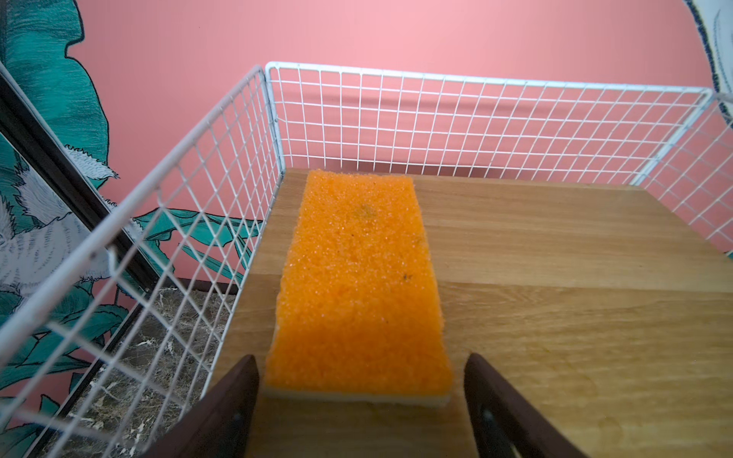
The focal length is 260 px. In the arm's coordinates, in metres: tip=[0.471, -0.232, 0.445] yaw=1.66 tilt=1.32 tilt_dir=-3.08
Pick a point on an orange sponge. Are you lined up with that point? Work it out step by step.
Orange sponge: pixel (357, 278)
Going straight down, the gripper lands at: (356, 369)
Offset right in the image ≈ 0.000 m
Offset up in the image ≈ 0.031 m
Image right, in the arm's axes = (cos(yaw), sin(yaw)) = (cos(1.66), sin(1.66)) = (-0.089, 0.996)
Image up, in the arm's axes = (-sin(yaw), cos(yaw)) = (-0.996, -0.089)
Move = offset right * image right + offset up * image up = 0.000 * (-0.089, 0.996) + 0.031 * (-0.996, -0.089) = (-0.031, -0.003) m
Target = tip + move = (0.471, -0.232) + (-0.031, -0.003) = (0.440, -0.235) m
Length of the move = sqrt((-0.031)^2 + (-0.003)^2) = 0.031 m
Lined up (within 0.02 m)? 0.031 >= 0.02, so no
